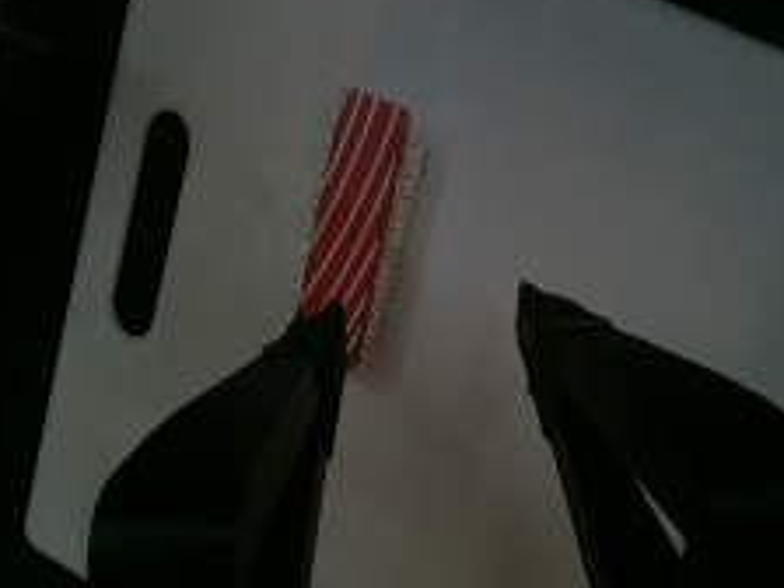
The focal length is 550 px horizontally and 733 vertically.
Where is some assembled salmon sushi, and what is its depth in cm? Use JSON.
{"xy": [369, 215], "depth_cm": 19.9}
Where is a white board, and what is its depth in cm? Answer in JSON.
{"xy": [621, 124], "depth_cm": 21.2}
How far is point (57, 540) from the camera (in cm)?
26.5
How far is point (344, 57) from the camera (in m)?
0.227
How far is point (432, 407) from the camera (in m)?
0.231
